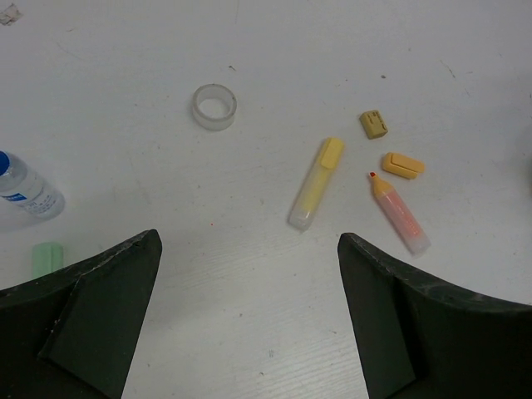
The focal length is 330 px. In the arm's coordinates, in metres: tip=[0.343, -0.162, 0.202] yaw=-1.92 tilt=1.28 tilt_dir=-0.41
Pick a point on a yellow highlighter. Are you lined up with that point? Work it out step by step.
Yellow highlighter: pixel (303, 211)
Going straight down, the gripper lands at: (220, 290)
Offset right in the image: about 0.083 m
Offset up in the image: about 0.082 m
Image right, in the arm's axes = (cos(yaw), sin(yaw)) = (cos(-1.92), sin(-1.92)) = (-0.342, -0.940)
Image up, in the arm's axes = (-sin(yaw), cos(yaw)) = (0.940, -0.342)
Move = offset right * image right + offset up * image up = 0.083 * (-0.342, -0.940) + 0.082 * (0.940, -0.342) = (0.049, -0.106) m
Goal = tip + move = (0.343, -0.162) + (0.049, -0.106) = (0.392, -0.268) m
Length of the move = sqrt(0.049^2 + (-0.106)^2) = 0.117 m
Lined up (within 0.02 m)? 0.117 >= 0.02, so no
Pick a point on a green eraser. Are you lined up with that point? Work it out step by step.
Green eraser: pixel (46, 253)
Going straight down, the gripper lands at: (220, 290)
Offset right in the image: about -0.158 m
Offset up in the image: about 0.025 m
Image right, in the arm's axes = (cos(yaw), sin(yaw)) = (cos(-1.92), sin(-1.92)) = (-0.342, -0.940)
Image up, in the arm's axes = (-sin(yaw), cos(yaw)) = (0.940, -0.342)
Move = offset right * image right + offset up * image up = -0.158 * (-0.342, -0.940) + 0.025 * (0.940, -0.342) = (0.078, 0.140) m
Goal = tip + move = (0.343, -0.162) + (0.078, 0.140) = (0.421, -0.022) m
Length of the move = sqrt(0.078^2 + 0.140^2) = 0.160 m
Lined up (within 0.02 m)? 0.160 >= 0.02, so no
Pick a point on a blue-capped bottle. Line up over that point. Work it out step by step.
Blue-capped bottle: pixel (22, 186)
Going straight down, the gripper lands at: (220, 290)
Offset right in the image: about -0.163 m
Offset up in the image: about 0.066 m
Image right, in the arm's axes = (cos(yaw), sin(yaw)) = (cos(-1.92), sin(-1.92)) = (-0.342, -0.940)
Image up, in the arm's axes = (-sin(yaw), cos(yaw)) = (0.940, -0.342)
Move = offset right * image right + offset up * image up = -0.163 * (-0.342, -0.940) + 0.066 * (0.940, -0.342) = (0.118, 0.131) m
Goal = tip + move = (0.343, -0.162) + (0.118, 0.131) = (0.461, -0.031) m
Length of the move = sqrt(0.118^2 + 0.131^2) = 0.176 m
Lined up before the move (within 0.02 m)? 0.176 >= 0.02, so no
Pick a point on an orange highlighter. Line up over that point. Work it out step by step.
Orange highlighter: pixel (400, 215)
Going straight down, the gripper lands at: (220, 290)
Offset right in the image: about 0.195 m
Offset up in the image: about 0.085 m
Image right, in the arm's axes = (cos(yaw), sin(yaw)) = (cos(-1.92), sin(-1.92)) = (-0.342, -0.940)
Image up, in the arm's axes = (-sin(yaw), cos(yaw)) = (0.940, -0.342)
Move = offset right * image right + offset up * image up = 0.195 * (-0.342, -0.940) + 0.085 * (0.940, -0.342) = (0.013, -0.212) m
Goal = tip + move = (0.343, -0.162) + (0.013, -0.212) = (0.356, -0.374) m
Length of the move = sqrt(0.013^2 + (-0.212)^2) = 0.212 m
Lined up before the move (within 0.02 m)? 0.212 >= 0.02, so no
